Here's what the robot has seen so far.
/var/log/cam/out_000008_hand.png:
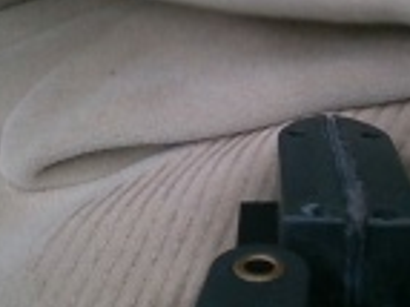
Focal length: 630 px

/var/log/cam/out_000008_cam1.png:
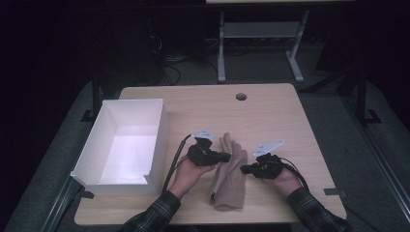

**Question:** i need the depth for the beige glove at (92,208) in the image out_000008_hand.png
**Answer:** 0.108 metres

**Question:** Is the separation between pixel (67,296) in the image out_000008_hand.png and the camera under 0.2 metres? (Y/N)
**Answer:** Y

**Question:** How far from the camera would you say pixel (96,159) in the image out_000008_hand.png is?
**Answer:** 0.118 metres

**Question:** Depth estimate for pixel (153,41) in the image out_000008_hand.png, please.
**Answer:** 0.128 metres

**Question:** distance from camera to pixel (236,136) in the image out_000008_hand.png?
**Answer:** 0.109 metres

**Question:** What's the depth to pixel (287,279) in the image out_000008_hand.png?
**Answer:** 0.064 metres

